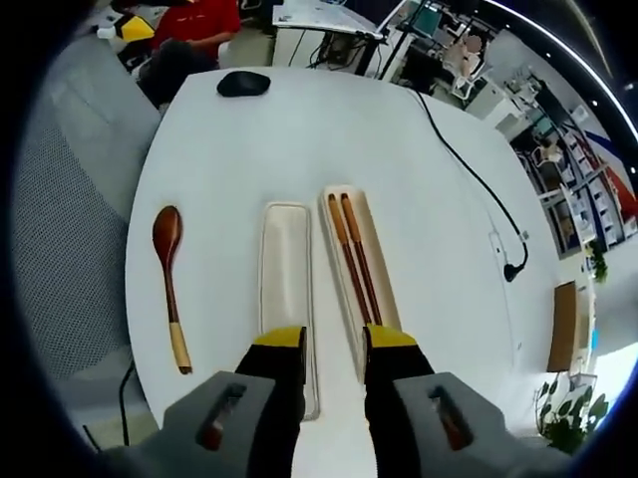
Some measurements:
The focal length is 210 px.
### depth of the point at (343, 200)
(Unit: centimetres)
That's 24.5 cm.

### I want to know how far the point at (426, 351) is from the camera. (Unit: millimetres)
213 mm, roughly.

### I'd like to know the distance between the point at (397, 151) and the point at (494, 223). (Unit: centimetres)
Best guess: 26.5 cm.

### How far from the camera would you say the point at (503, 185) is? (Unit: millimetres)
I'd say 431 mm.

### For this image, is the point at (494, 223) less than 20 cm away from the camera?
no

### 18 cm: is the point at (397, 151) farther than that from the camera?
yes

